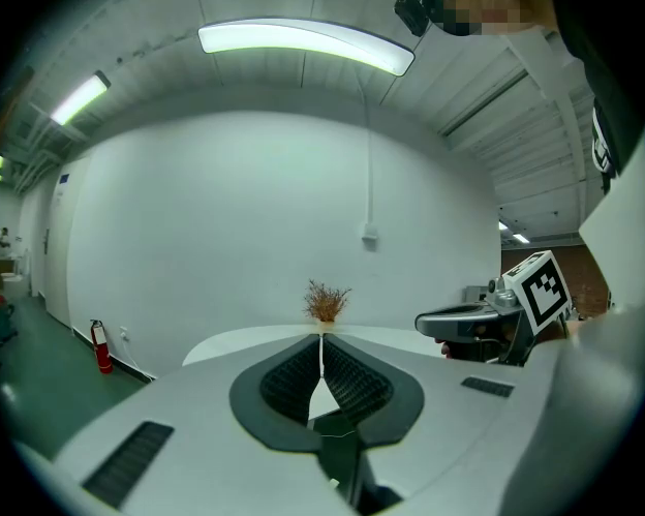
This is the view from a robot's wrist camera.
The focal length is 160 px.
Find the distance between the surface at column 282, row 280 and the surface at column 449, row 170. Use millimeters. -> Around 1776 mm
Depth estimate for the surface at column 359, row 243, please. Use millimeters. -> Around 952 mm
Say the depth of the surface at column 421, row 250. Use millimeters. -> Around 1035 mm
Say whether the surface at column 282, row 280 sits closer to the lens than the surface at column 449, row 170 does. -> Yes
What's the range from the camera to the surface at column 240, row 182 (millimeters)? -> Around 837 mm
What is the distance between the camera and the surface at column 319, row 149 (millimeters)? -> Around 930 mm
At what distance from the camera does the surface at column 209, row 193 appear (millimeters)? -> Around 801 mm
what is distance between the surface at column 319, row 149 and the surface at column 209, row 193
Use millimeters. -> Around 774 mm
